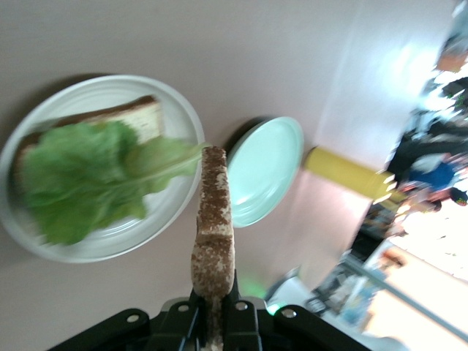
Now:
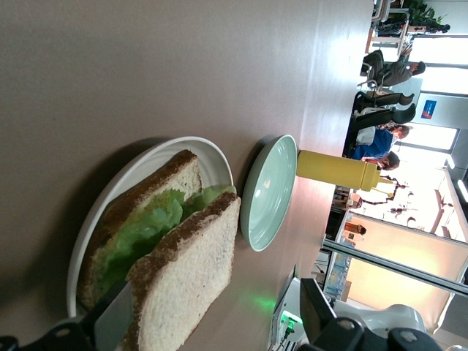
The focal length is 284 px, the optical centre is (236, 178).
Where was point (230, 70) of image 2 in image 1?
[223, 36]
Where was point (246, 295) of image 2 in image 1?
hidden
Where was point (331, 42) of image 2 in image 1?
[376, 42]
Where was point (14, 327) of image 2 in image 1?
out of view
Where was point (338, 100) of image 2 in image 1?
[381, 109]
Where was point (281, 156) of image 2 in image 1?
[283, 142]
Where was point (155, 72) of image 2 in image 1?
[128, 15]
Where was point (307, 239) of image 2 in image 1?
[318, 246]
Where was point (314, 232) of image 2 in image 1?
[330, 242]
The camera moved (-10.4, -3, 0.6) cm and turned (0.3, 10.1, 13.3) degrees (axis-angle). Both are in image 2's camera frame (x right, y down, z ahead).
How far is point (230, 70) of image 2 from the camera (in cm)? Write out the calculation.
Same point in image 1: (223, 36)
Lens distortion: small
With the camera's turn undone = (223, 36) rotated by (-0.3, -10.1, -13.3) degrees = (139, 46)
Disparity in x = 139 - 230 = -91 px
Pixels from centre = 139 - 236 = -97 px
Depth = (focal length * move right - pixels from centre * move ahead) / disparity = (284 * (-10.4) - (-97) * 0.6) / (-91) = (-2953.6 - (-58.2)) / (-91) = -2895.4 / (-91) = 31.8 cm
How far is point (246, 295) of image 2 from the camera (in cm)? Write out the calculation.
Same point in image 1: hidden, so can't triangulate
Estimated depth: about 56.0 cm
